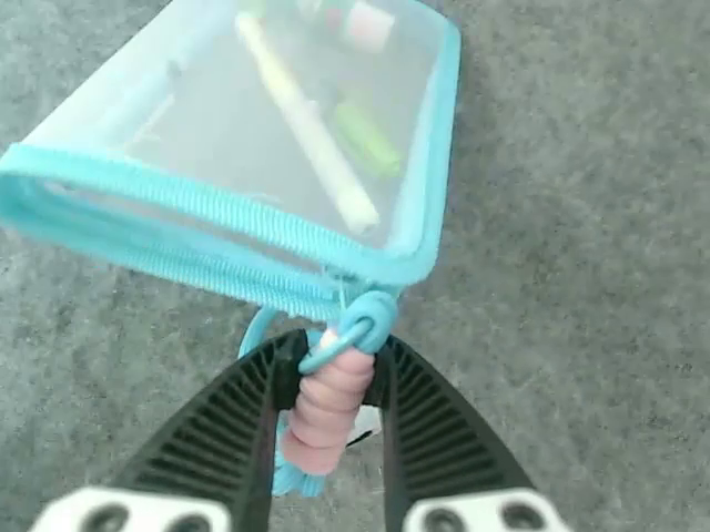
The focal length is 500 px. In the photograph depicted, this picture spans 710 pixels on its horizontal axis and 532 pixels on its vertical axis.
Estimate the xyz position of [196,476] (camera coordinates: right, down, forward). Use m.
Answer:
(-0.027, 0.034, 0.081)

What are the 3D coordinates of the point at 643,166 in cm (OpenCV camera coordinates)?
(16.2, -5.8, 29.3)

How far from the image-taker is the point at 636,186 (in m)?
0.29

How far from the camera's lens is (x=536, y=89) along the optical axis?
0.951 ft

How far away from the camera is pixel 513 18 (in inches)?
11.40

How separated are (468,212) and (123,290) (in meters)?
0.20

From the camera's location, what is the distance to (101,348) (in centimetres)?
27.0

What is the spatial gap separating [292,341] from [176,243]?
4.5 centimetres

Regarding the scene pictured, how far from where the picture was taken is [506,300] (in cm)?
28.5

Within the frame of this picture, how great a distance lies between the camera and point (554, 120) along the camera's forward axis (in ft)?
0.95

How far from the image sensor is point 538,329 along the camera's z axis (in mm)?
286

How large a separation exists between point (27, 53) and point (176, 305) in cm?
15.8

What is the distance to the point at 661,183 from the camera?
11.57 inches

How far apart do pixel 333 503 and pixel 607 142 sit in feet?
0.84
